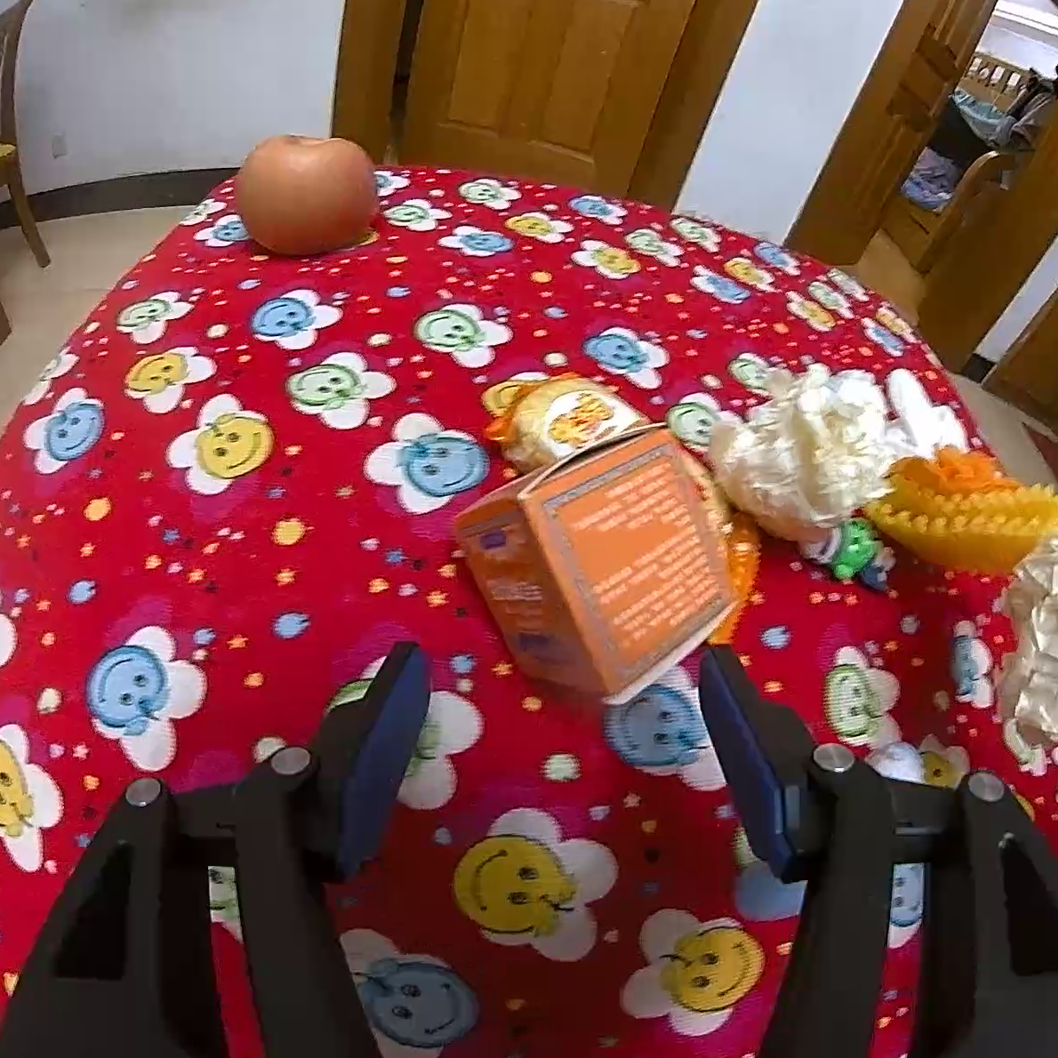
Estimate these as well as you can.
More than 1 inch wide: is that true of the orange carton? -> yes
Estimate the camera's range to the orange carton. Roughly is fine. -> 4 inches
